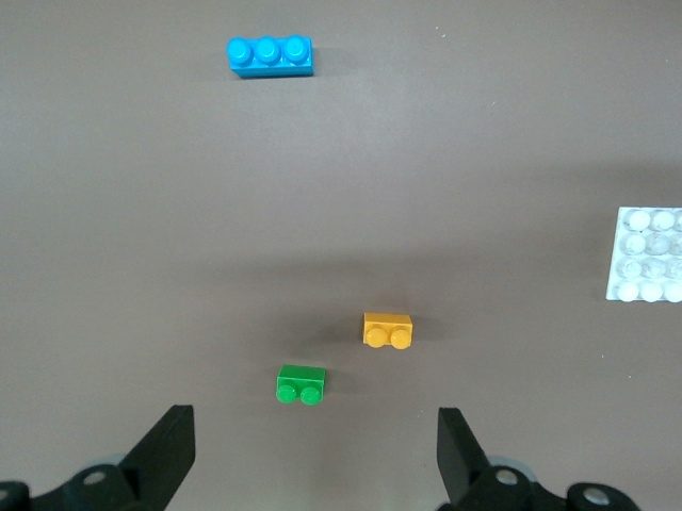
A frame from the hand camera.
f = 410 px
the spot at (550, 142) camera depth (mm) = 521
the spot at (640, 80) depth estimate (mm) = 505
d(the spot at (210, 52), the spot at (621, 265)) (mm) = 595
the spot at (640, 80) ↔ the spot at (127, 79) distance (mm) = 633
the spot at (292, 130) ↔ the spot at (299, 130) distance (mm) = 9
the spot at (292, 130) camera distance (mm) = 519
